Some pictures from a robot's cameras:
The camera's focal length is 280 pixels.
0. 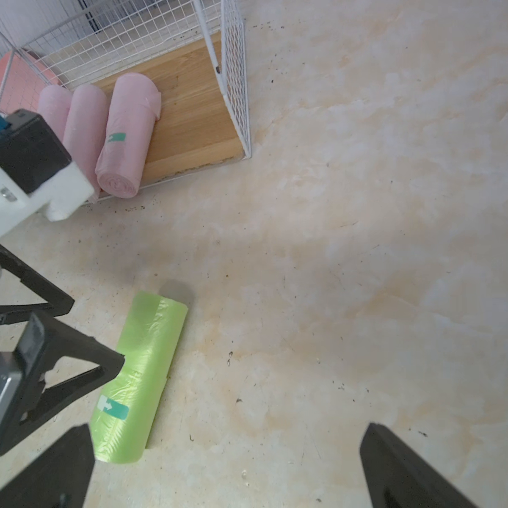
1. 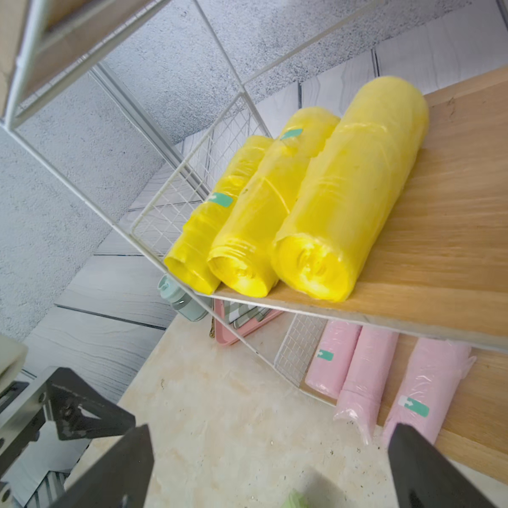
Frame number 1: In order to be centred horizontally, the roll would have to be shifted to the left.
